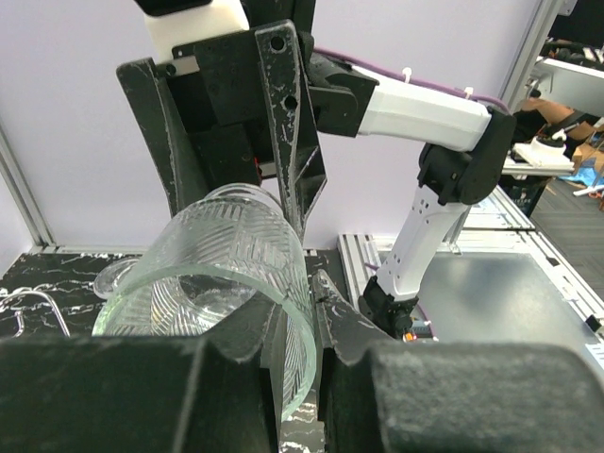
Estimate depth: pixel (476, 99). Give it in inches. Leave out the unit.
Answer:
18
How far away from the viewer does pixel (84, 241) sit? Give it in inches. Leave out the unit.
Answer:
36
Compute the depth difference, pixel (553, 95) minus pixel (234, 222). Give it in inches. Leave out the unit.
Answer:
34
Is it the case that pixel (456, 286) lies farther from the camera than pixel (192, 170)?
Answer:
Yes
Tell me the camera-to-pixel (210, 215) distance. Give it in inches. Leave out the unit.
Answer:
5
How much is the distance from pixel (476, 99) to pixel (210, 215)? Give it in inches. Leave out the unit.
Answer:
17
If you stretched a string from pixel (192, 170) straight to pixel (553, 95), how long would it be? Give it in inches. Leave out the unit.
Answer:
44
